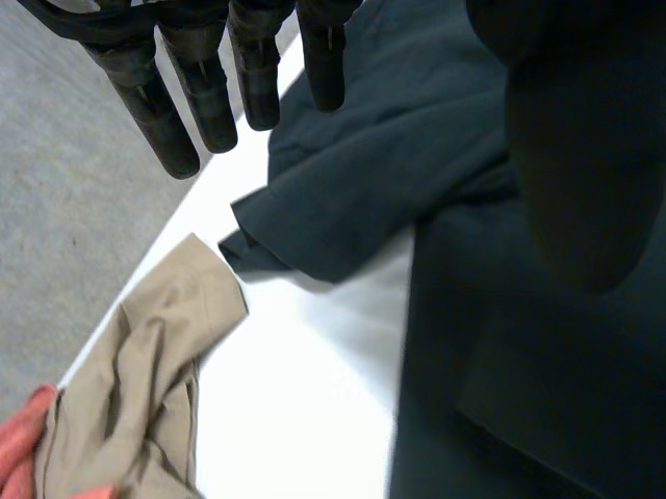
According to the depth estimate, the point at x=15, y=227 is 58.9 centimetres from the camera.
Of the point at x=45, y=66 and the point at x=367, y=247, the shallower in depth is the point at x=367, y=247.
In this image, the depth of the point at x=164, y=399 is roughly 34.4 centimetres.
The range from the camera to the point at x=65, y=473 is 30.8 centimetres.
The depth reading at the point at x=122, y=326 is 48.2 centimetres.
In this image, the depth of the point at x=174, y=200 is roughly 71.1 centimetres.
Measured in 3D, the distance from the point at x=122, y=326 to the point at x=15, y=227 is 26.9 centimetres.
